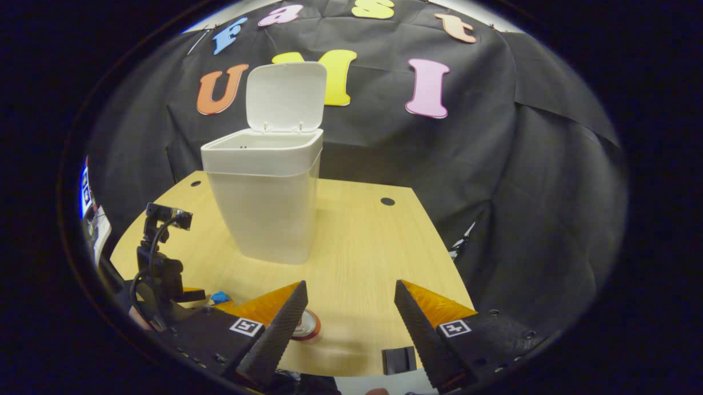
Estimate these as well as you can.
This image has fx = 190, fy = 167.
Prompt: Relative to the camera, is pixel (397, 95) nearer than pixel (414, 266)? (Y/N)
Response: N

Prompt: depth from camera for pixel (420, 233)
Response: 0.528 meters

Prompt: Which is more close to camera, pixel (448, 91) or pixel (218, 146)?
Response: pixel (218, 146)

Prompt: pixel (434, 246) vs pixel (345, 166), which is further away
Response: pixel (345, 166)

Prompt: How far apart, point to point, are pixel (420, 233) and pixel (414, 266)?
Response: 0.151 meters

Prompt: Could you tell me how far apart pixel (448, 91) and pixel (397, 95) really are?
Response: 0.216 meters

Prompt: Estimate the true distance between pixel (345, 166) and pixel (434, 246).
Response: 0.489 meters

